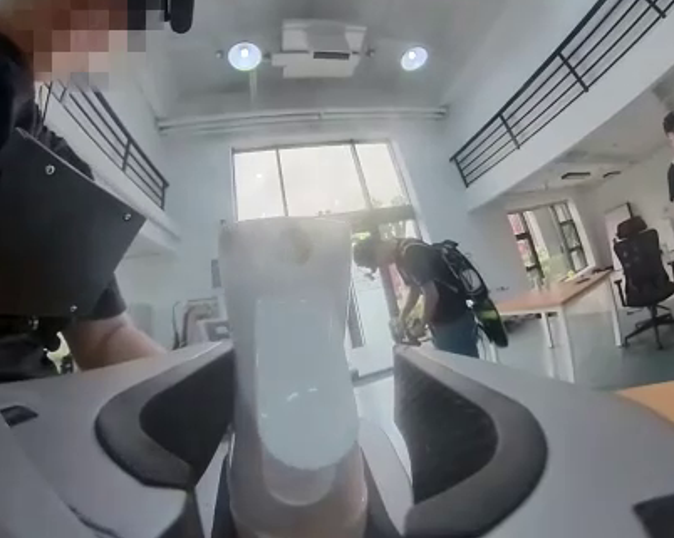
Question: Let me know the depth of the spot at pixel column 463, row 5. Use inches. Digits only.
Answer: 150

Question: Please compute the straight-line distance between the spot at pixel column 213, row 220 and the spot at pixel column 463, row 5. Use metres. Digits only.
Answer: 8.11

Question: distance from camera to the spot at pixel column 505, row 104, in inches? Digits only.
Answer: 175

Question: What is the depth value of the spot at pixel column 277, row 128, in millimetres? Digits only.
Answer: 5778

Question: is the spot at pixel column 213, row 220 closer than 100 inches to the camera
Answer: no

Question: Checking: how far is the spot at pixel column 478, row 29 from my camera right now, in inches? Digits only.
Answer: 160

